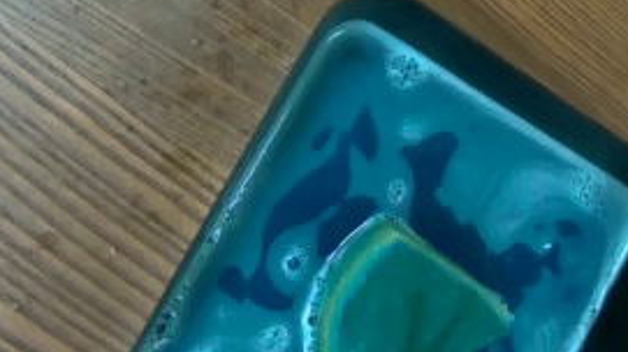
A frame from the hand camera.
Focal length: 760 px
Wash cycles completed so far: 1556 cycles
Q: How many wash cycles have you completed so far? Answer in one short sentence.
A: I have completed 1556 wash cycles so far.
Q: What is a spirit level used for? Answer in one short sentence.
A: A spirit level is used to check whether a surface is perfectly horizontal or vertical.
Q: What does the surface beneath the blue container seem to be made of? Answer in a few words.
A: Grained wood
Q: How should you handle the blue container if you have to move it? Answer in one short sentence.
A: Keep it level and move it slowly so that nothing inside spills or slides out.
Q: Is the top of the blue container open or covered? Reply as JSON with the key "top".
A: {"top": "open"}
Q: Work out how far the basin at column 256, row 225 is from the camera's viewpoint. Answer in m.
A: The basin at column 256, row 225 lies at roughly 0.301 m from the camera.
Q: Say whether pixel column 615, row 179 is located less than 0.22 m from the camera that shot this. Answer yes or no.
A: no
